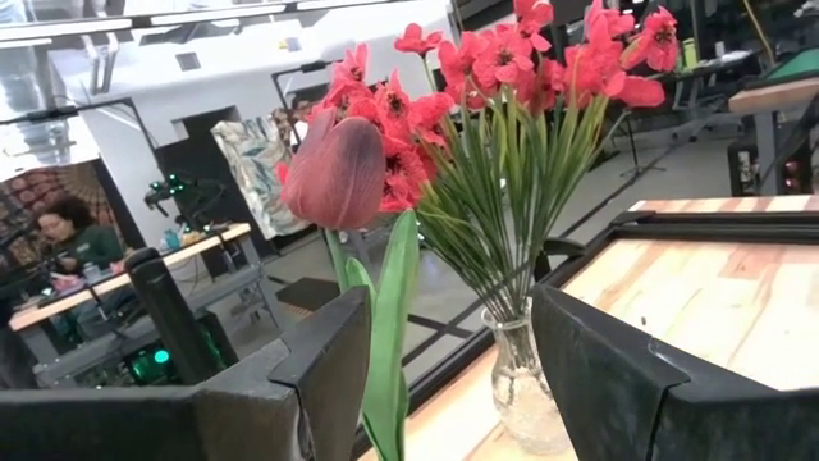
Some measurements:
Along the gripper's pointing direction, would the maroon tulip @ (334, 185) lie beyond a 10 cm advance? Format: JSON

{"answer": false}

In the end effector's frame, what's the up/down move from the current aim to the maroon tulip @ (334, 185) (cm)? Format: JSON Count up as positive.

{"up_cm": 2.0}

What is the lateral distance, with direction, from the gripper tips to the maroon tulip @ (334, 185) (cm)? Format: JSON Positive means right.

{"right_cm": -3.9}

